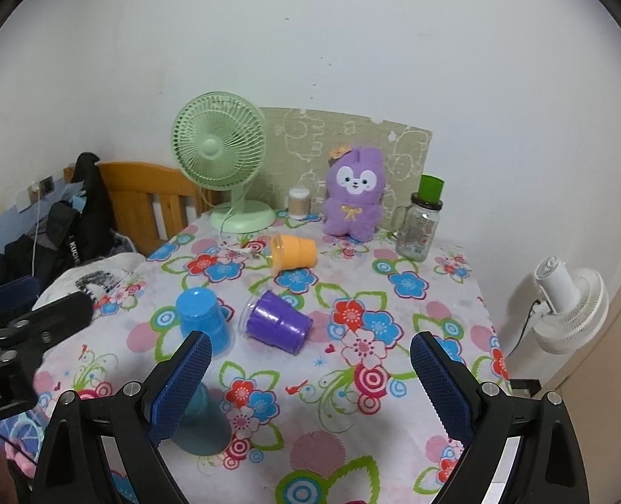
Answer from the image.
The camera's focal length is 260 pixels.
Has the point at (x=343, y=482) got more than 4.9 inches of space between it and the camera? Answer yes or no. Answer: yes
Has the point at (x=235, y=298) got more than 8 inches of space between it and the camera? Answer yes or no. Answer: yes
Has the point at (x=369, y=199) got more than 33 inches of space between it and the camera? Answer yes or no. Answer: no
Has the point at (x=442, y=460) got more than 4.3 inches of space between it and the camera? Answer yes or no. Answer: yes
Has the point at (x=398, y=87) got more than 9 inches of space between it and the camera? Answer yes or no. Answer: yes
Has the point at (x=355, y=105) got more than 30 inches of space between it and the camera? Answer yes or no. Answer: no
